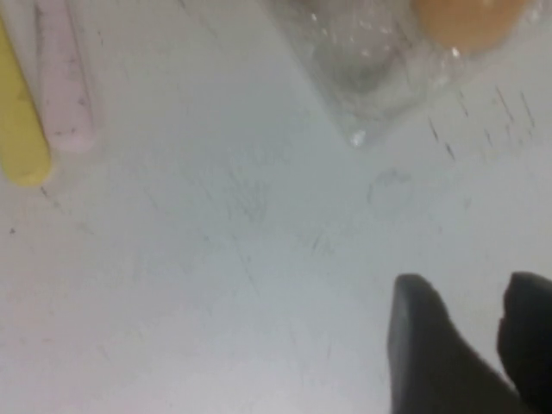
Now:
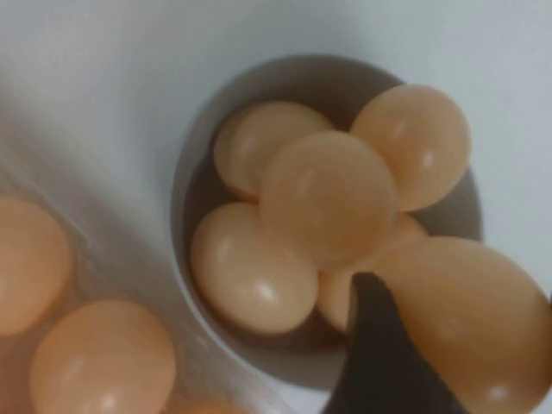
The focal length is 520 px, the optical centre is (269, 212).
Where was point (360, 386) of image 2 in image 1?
on the gripper
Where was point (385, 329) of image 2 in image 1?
on the gripper
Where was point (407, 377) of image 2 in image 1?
on the gripper
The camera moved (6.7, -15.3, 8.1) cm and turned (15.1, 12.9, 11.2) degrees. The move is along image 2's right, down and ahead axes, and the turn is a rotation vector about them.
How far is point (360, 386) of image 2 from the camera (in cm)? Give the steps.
In image 1: it moves with the camera, so can't triangulate
Depth ≈ 7.0 cm
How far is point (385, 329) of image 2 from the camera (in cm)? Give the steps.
In image 1: it moves with the camera, so can't triangulate
Depth ≈ 8.8 cm
